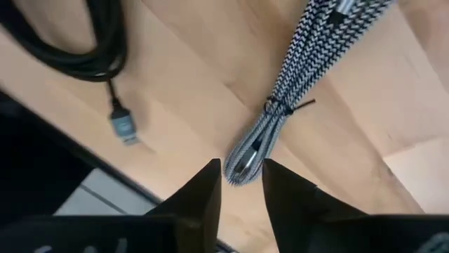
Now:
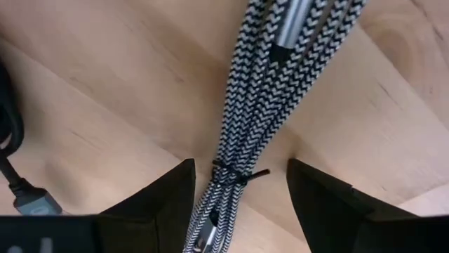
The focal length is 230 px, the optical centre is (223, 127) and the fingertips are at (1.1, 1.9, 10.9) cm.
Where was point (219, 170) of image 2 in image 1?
[271, 104]
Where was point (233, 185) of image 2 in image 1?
[279, 116]
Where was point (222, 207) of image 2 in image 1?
[266, 134]
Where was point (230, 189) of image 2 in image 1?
[276, 120]
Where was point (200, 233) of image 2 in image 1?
[242, 159]
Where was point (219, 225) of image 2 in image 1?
[260, 150]
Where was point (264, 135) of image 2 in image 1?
[313, 77]
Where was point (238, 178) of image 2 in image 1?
[285, 111]
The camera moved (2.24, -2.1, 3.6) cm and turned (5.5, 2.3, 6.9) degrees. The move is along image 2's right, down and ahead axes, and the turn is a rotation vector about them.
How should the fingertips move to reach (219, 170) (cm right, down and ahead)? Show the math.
Same point in image 1: (271, 104)
Lens distortion: small
Corrected for the turn = (271, 104) rotated by (-5.5, -2.3, -6.9) degrees = (259, 121)
Shift in y = 121 - 170 = -49 px
Pixels from centre = 121 - 127 = -6 px
Depth = (focal length · move down - pixels from centre · move ahead) / shift = (230 · (-2.1) - (-6) · 3.6) / (-49) = (-483 - (-21.6)) / (-49) = -461.4 / (-49) = 9.4 cm
Right of the camera = (x - centre x) · depth / focal length = (219 - 223) · 9.4 / 230 = -0.2 cm
Down from the camera = (y - centre y) · depth / focal length = (170 - 127) · 9.4 / 230 = 1.8 cm
From the fingertips = (right, down, depth) - fingertips = (-0.2, 1.8, 9.4) - (1.1, 1.9, 10.9) = (-1.3, -0.1, -1.5) cm
Would the fingertips close on that exact spot? yes
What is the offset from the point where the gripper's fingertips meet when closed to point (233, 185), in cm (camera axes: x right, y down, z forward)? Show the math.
Same point in image 1: (279, 116)
Lens distortion: small
Corrected for the turn = (279, 116) rotated by (-5.5, -2.3, -6.9) degrees = (269, 132)
Shift in y = 132 - 185 = -53 px
Pixels from centre = 132 - 127 = 5 px
Depth = (focal length · move down - pixels from centre · move ahead) / shift = (230 · (-2.1) - 5 · 3.6) / (-53) = (-483 - 18) / (-53) = -501 / (-53) = 9.5 cm
Right of the camera = (x - centre x) · depth / focal length = (233 - 223) · 9.5 / 230 = 0.4 cm
Down from the camera = (y - centre y) · depth / focal length = (185 - 127) · 9.5 / 230 = 2.4 cm
From the fingertips = (right, down, depth) - fingertips = (0.4, 2.4, 9.5) - (1.1, 1.9, 10.9) = (-0.7, 0.5, -1.4) cm
Would the fingertips close on that exact spot? yes
